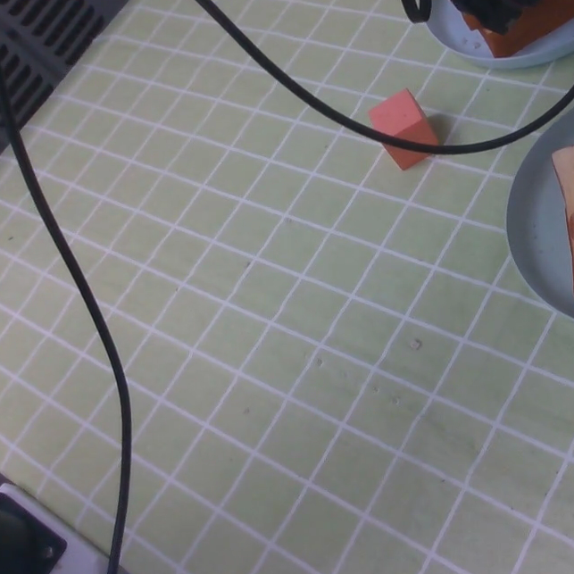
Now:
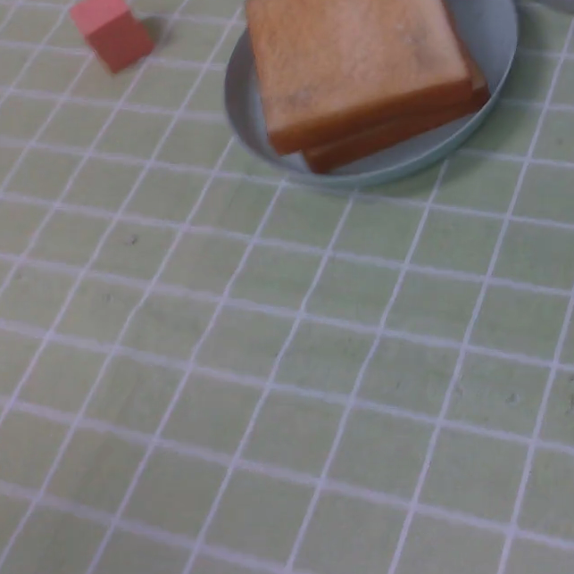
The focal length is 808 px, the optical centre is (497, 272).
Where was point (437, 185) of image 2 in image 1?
out of view
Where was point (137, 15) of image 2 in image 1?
[426, 111]
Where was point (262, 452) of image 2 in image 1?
out of view
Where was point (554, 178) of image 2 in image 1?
out of view
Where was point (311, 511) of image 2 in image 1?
out of view
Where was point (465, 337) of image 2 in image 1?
out of view
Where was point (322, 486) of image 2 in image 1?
out of view
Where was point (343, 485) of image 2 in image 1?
out of view
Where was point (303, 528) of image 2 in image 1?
out of view
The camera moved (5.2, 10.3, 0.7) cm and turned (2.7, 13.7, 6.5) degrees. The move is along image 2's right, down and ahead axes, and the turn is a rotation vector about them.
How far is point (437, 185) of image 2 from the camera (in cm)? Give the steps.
Same point in image 1: out of view, so can't triangulate
Estimated depth ≈ 46.7 cm
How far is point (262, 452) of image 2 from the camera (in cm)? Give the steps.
Same point in image 1: out of view, so can't triangulate
Estimated depth ≈ 40.0 cm
